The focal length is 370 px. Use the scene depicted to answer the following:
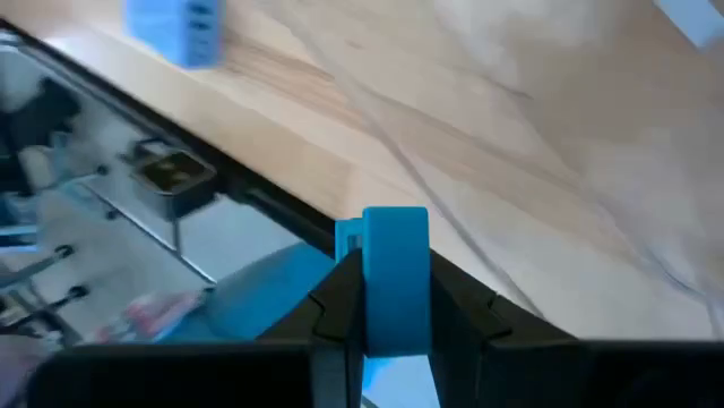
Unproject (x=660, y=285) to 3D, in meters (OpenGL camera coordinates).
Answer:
(0.130, -0.036, -0.158)

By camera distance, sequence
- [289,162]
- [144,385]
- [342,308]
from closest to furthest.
[144,385], [342,308], [289,162]

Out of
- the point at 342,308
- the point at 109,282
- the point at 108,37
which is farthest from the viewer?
the point at 109,282

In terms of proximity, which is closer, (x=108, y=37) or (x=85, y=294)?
(x=108, y=37)

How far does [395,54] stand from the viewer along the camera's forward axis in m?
0.182

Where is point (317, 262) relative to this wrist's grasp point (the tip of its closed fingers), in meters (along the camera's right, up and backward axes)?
(-0.042, -0.026, -0.165)

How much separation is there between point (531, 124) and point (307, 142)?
0.134m

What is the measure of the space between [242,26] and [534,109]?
17.8 centimetres

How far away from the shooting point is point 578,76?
14.4 cm

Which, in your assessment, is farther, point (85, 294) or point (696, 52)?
point (85, 294)

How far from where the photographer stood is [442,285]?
0.080 meters

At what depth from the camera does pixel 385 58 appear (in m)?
0.185

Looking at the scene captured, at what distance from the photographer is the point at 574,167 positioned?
0.158m

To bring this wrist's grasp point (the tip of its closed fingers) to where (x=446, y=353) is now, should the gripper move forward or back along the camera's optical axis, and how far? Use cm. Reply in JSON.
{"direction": "back", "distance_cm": 3.0}

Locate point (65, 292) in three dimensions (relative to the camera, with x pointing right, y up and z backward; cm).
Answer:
(-277.9, -85.7, -343.3)

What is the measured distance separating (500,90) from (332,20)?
95 millimetres

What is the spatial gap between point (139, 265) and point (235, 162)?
2551 mm

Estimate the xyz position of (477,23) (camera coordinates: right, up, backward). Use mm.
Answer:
(50, 76, -156)

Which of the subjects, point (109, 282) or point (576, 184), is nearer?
point (576, 184)

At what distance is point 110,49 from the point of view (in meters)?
0.318

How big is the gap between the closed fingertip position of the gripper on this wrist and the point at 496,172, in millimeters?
94

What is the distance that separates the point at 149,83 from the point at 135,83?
0.080 feet

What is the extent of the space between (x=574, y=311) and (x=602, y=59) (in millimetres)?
120

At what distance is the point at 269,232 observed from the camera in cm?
29.1

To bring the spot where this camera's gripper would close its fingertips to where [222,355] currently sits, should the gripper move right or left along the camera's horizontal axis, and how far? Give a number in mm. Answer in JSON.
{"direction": "left", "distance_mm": 24}

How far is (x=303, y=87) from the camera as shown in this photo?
0.726 ft

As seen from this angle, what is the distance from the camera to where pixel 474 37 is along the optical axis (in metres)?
0.159
